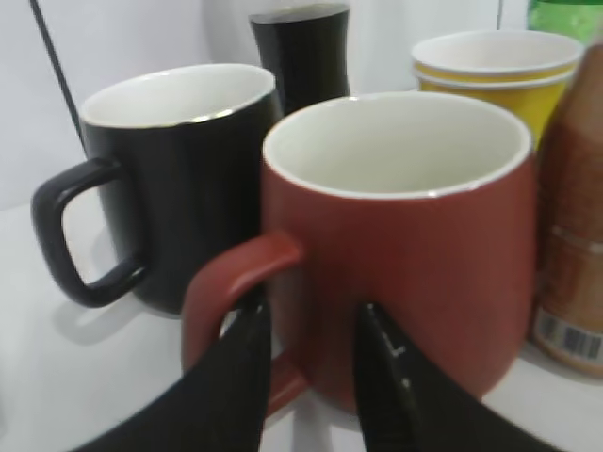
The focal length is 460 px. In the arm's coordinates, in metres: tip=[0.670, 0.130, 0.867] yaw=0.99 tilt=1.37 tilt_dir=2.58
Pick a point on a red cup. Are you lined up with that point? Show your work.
Red cup: pixel (405, 254)
Where the gripper would land, going straight down: (323, 441)
Offset right in the picture ≈ 0.026 m
Offset up in the picture ≈ 0.005 m
Picture right, in the arm's axes = (cos(yaw), sin(yaw)) = (cos(0.99), sin(0.99)) = (0.549, 0.836)
Picture up, in the arm's axes = (-sin(yaw), cos(yaw)) = (-0.836, 0.549)
Move = offset right · picture right + offset up · picture up = 0.026 · (0.549, 0.836) + 0.005 · (-0.836, 0.549) = (0.010, 0.024) m
Goal = tip + move = (0.670, 0.130) + (0.010, 0.024) = (0.680, 0.154) m
Distance to move = √(0.010² + 0.024²) = 0.026 m
Lined up (within 0.02 m)? 0.026 ≥ 0.02, so no
